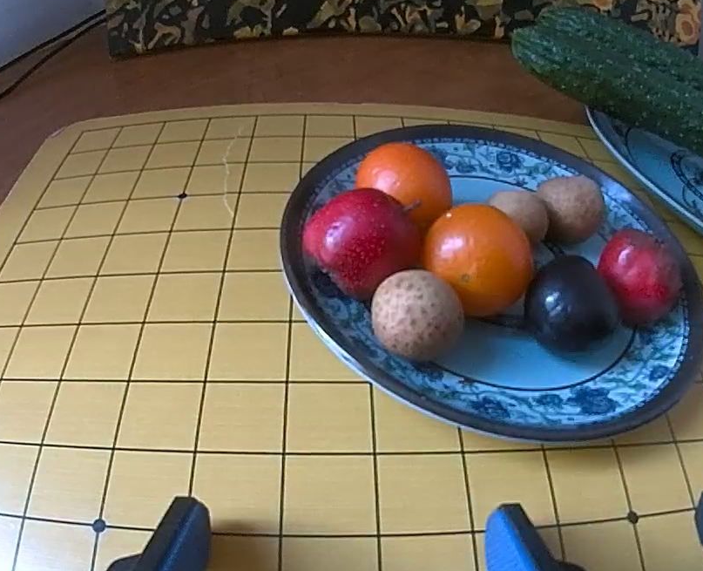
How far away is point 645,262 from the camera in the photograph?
14.7cm

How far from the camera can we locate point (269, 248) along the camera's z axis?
0.185 metres

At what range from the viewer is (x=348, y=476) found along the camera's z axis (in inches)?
5.01

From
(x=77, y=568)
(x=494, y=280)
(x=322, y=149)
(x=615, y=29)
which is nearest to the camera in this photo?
(x=77, y=568)

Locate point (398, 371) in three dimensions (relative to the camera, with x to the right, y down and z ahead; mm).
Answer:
(12, 22, 138)

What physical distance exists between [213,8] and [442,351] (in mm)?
308

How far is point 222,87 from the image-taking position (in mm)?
288

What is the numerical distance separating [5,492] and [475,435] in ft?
0.432

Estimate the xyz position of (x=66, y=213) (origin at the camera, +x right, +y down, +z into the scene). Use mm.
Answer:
(-118, -34, 200)

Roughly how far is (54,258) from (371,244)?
0.124 meters

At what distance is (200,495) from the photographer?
0.121m

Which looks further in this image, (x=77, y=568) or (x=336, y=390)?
(x=336, y=390)

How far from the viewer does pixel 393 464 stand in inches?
5.12

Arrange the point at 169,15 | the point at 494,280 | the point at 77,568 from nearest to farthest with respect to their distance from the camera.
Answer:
the point at 77,568 < the point at 494,280 < the point at 169,15

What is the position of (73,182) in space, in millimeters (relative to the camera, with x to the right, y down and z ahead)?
(-124, -51, 216)

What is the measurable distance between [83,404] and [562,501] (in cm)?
13.6

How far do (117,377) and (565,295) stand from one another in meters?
0.131

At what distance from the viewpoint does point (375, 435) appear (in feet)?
0.445

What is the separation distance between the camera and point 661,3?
0.360 meters

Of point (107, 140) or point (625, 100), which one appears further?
point (107, 140)

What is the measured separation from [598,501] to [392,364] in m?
0.068

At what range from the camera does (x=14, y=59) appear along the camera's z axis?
332mm

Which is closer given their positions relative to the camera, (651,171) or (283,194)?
(283,194)
